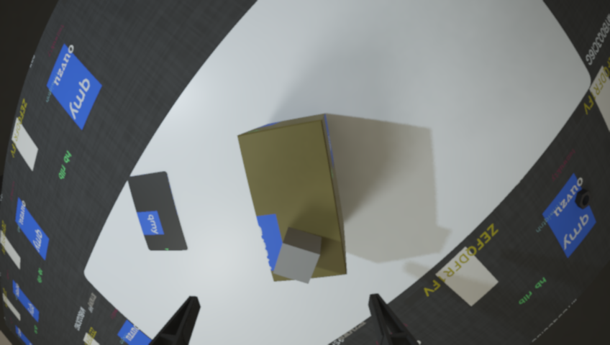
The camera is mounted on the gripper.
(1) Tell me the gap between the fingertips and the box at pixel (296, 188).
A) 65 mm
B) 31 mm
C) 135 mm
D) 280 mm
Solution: A
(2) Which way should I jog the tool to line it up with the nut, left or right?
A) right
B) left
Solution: A
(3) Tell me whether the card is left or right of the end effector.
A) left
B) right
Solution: A
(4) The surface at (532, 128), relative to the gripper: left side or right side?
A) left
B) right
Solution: B
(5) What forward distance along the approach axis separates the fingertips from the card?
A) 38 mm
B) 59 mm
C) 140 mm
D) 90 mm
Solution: C
